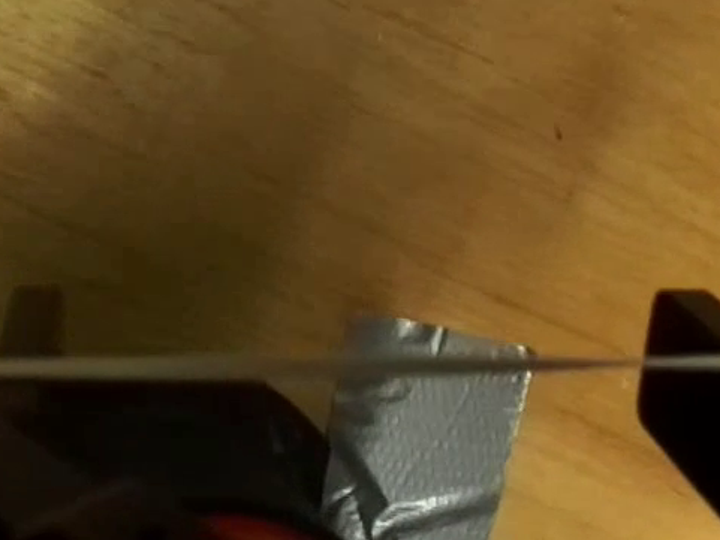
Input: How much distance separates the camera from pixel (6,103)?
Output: 0.237m
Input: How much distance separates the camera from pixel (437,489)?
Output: 0.285m
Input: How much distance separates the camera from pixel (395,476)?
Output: 0.281m
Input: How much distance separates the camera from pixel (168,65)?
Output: 0.248m
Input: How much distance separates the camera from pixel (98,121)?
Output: 0.245m
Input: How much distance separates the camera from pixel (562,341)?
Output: 0.291m
